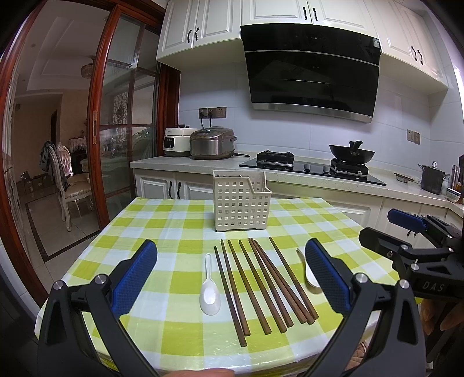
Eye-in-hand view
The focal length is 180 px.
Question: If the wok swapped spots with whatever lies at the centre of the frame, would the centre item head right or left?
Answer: Right.

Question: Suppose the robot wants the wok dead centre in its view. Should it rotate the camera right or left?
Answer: Right.

